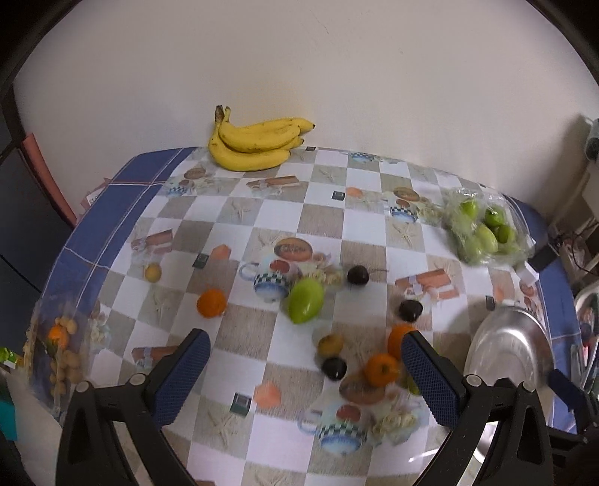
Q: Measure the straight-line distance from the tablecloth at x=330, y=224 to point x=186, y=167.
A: 35.9 cm
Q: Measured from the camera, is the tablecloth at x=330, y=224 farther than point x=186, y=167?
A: no
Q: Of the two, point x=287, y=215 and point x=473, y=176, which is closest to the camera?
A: point x=287, y=215
